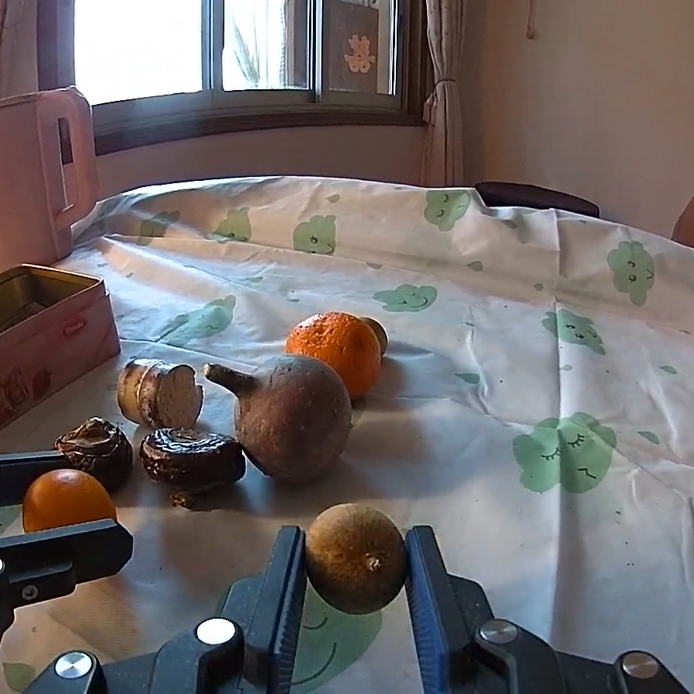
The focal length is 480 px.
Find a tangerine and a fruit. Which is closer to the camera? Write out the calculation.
Tangerine: pixel (63, 496), depth ≈ 13.0 cm
Fruit: pixel (343, 341), depth ≈ 21.7 cm
Depths: 13.0 < 21.7
Closer to the camera: tangerine
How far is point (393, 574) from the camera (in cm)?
10.5
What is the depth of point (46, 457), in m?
0.144
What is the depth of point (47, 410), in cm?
22.7
